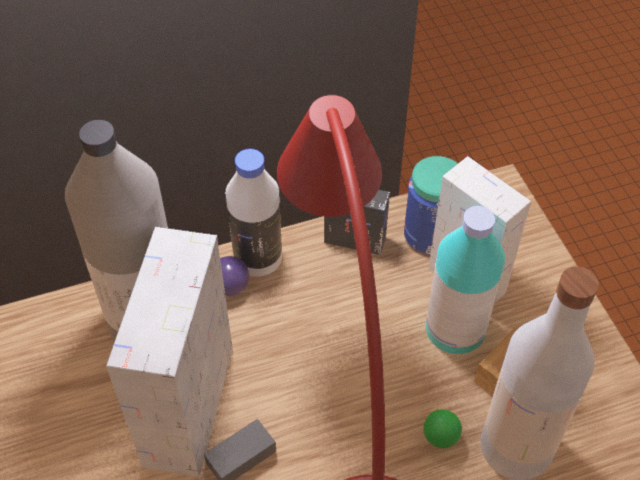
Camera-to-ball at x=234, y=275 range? About 1081 mm.
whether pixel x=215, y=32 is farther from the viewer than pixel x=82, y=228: yep
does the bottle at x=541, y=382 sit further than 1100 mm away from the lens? nope
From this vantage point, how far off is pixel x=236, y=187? 1028 mm, roughly.
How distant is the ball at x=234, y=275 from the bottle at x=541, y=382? The distance is about 391 mm.
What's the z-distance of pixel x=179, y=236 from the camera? Approximately 902 mm.
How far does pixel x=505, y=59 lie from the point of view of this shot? I'd say 2314 mm.
